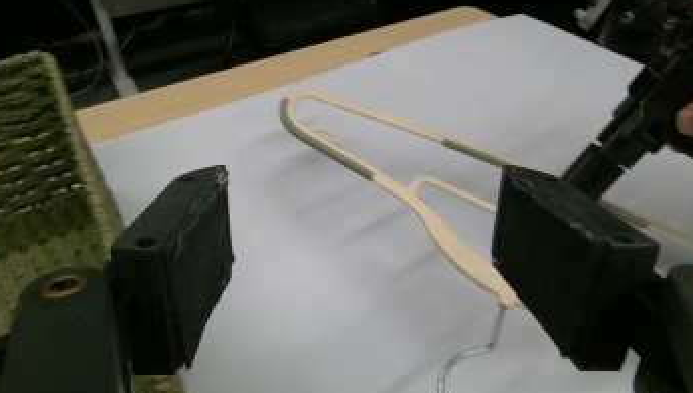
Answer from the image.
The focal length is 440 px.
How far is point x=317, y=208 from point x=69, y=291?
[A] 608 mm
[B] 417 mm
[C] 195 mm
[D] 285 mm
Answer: D
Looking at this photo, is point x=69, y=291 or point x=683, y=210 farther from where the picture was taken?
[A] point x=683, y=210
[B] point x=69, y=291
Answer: A
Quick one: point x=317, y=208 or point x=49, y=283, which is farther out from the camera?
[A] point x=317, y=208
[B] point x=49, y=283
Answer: A
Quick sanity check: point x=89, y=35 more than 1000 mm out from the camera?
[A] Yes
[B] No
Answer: A
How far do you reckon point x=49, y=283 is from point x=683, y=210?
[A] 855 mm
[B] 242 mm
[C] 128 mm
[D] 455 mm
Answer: D
